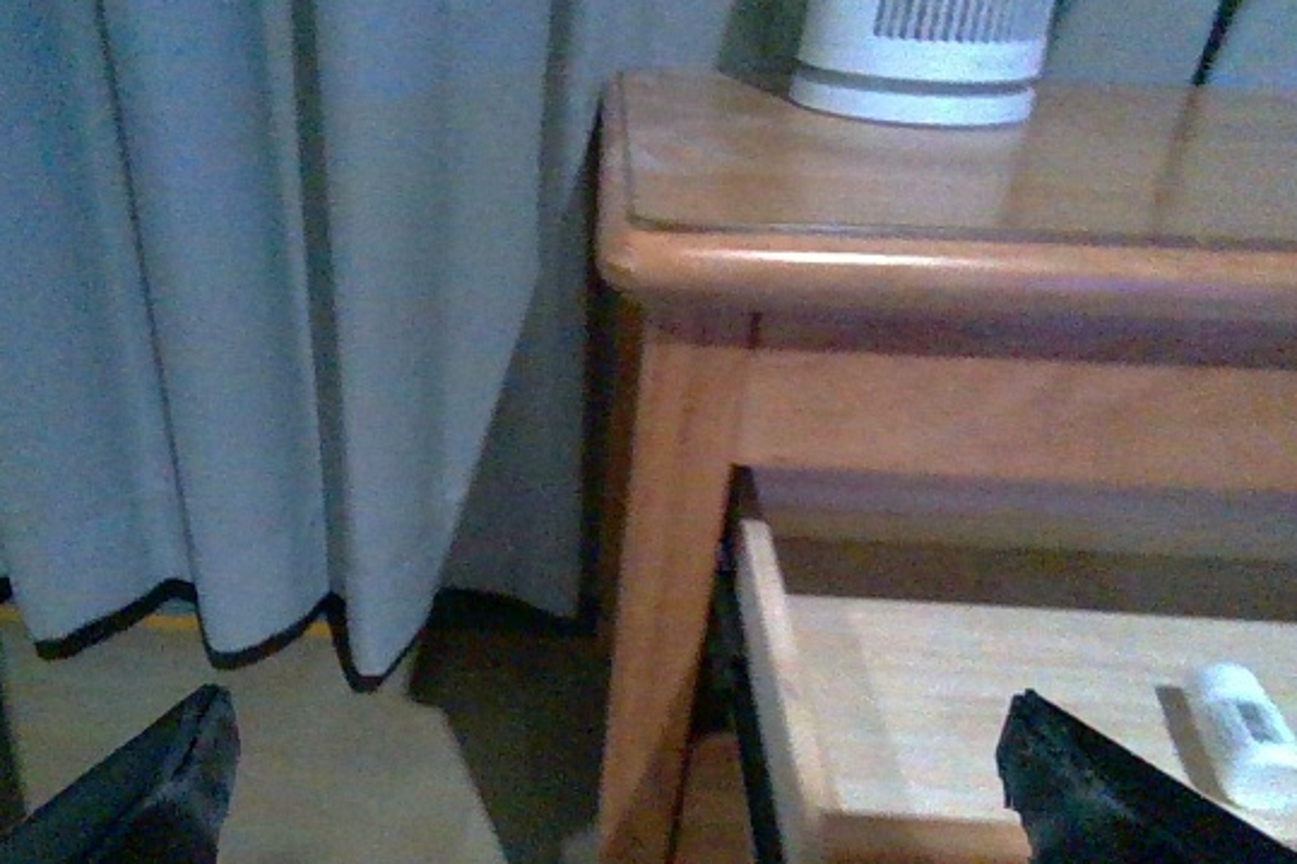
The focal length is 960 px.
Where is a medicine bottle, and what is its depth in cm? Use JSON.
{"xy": [1250, 737], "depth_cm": 29.6}
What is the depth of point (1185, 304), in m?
0.29
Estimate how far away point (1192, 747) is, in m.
0.31
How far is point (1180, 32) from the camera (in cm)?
58.4
